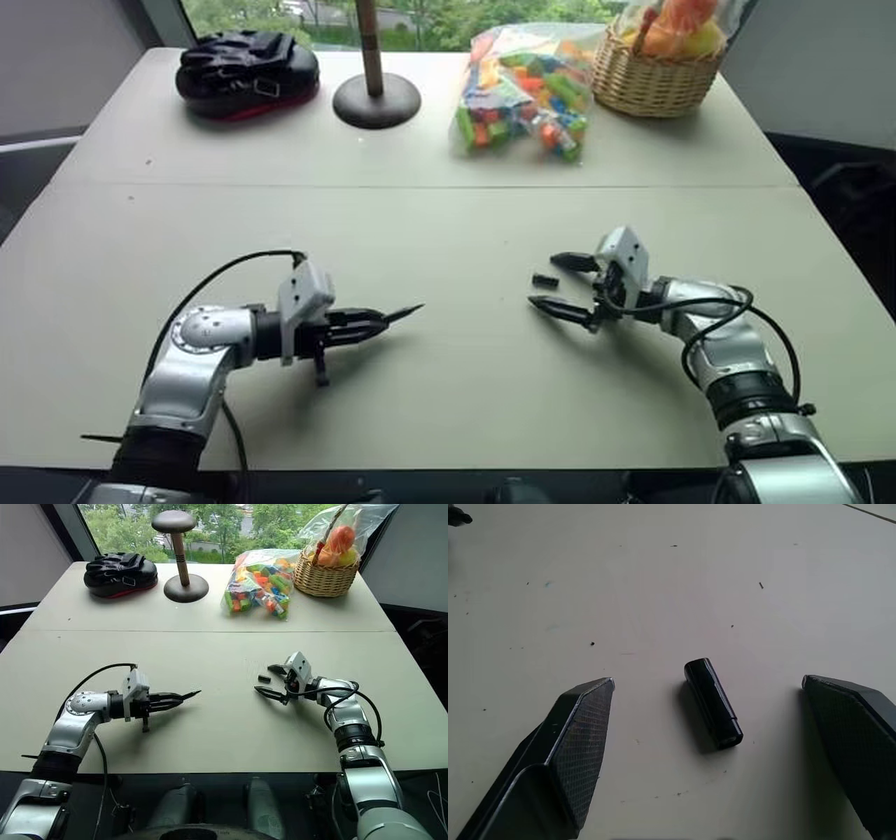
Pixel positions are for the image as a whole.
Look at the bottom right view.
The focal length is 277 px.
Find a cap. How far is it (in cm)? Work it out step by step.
Pixel: (712, 703)
Edges: (695, 660), (731, 746)
Apparent size = √((731 - 695)² + (746 - 660)²) = 93 px
Real size ≈ 3.5 cm
Depth = focal length × real size / apparent size = 277 × 3.5 / 93 = 10.4 cm
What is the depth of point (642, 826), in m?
0.08
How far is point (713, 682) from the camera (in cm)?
10.2
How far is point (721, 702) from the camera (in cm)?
9.7
